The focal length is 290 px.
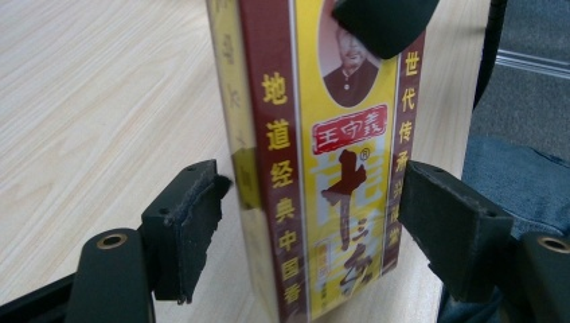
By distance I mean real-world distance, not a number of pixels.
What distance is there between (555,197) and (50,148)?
0.41 meters

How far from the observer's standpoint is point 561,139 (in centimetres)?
87.5

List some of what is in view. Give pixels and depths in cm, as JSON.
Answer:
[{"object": "box", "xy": [336, 167], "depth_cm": 7.6}]

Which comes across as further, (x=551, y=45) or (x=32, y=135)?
(x=551, y=45)

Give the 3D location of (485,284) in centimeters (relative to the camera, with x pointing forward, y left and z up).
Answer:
(7.0, -4.8, -3.0)

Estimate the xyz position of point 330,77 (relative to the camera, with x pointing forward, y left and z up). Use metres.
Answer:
(0.065, -0.010, 0.019)

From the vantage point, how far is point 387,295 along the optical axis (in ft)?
0.46

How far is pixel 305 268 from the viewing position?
0.307ft

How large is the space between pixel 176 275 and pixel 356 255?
5.4 centimetres

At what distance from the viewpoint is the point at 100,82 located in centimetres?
24.2

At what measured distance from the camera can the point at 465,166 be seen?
27.5cm

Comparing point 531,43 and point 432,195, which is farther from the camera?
point 531,43

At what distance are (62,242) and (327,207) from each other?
0.17 meters

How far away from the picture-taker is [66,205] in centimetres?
18.2

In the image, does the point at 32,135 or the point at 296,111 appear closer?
the point at 296,111

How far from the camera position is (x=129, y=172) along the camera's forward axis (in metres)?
0.19

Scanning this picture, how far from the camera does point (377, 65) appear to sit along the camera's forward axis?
0.07m

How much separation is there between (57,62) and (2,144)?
91 millimetres
